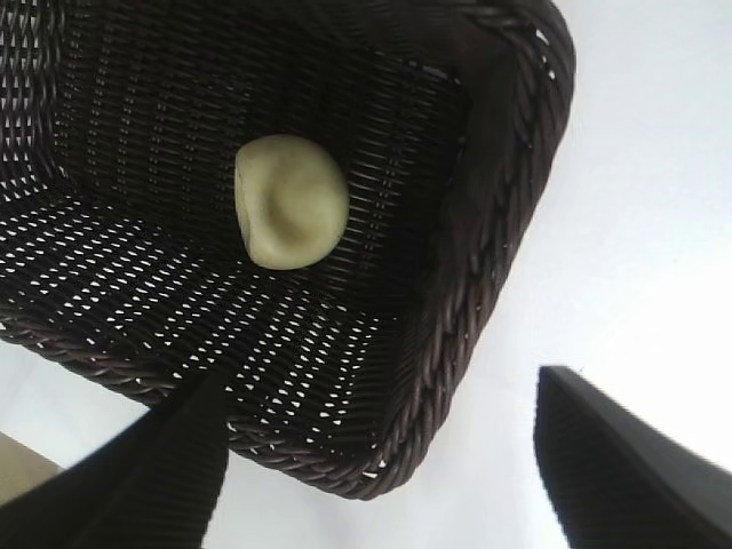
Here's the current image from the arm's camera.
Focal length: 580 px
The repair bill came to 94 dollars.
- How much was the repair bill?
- 94 dollars
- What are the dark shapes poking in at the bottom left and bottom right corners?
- They look like the black fingers of a gripper.
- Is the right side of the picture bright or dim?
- Bright
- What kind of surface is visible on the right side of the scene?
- It is a plain, smooth white surface.
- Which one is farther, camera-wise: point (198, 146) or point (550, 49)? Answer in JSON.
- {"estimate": "point (198, 146)"}
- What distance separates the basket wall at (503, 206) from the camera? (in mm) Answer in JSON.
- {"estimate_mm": 180}
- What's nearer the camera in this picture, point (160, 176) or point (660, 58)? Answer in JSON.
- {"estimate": "point (660, 58)"}
